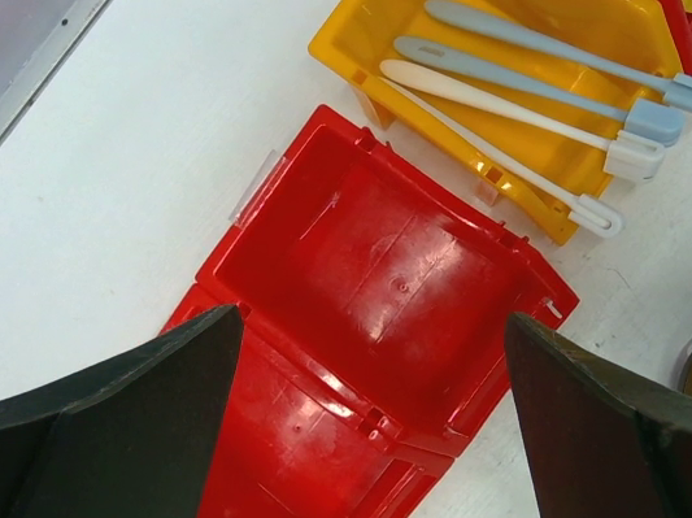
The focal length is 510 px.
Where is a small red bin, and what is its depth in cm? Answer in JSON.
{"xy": [377, 288], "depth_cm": 34.4}
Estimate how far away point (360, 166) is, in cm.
34.6
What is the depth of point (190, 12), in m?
0.37
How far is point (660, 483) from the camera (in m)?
0.06
